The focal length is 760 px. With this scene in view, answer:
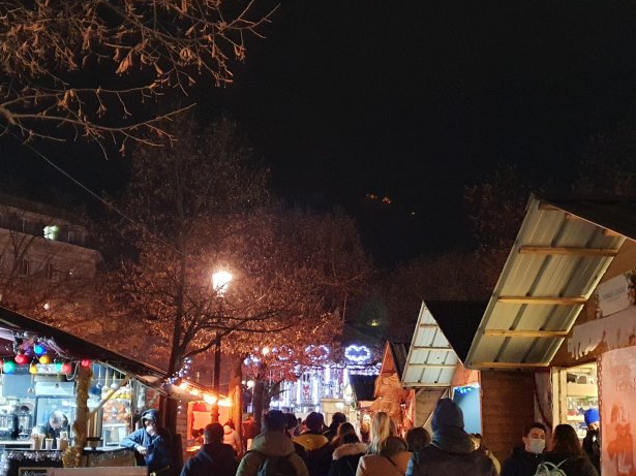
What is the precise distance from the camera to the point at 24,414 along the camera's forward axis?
652 inches

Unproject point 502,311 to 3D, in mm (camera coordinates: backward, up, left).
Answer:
(-9530, -926, -2305)

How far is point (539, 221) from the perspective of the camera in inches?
317

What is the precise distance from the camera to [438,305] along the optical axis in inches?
523

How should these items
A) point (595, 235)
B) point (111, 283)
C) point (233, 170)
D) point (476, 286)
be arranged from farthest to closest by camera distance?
point (476, 286) > point (111, 283) > point (233, 170) > point (595, 235)

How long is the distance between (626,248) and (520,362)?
2845mm

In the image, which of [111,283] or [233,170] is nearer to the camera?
[233,170]

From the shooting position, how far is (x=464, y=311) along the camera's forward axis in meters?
13.1

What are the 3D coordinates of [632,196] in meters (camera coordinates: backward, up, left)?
(-7.53, 0.40, -3.07)

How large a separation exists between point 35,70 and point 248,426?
9.71 meters

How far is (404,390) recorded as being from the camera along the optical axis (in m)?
18.8

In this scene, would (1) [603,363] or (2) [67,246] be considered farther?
(2) [67,246]

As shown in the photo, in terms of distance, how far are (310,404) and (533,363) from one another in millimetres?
45532

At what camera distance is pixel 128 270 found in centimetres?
2537

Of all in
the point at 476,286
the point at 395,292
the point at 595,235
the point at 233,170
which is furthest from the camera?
the point at 395,292

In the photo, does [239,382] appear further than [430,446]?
Yes

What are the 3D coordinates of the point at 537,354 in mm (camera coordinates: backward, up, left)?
(-10516, -1626, -3037)

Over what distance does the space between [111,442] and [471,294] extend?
73.9 ft

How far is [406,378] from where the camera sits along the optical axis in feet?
53.3

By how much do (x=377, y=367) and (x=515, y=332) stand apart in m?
32.8

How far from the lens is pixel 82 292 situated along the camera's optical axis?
29.8m

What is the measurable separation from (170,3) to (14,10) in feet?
5.98

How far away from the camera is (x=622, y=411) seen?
786 centimetres
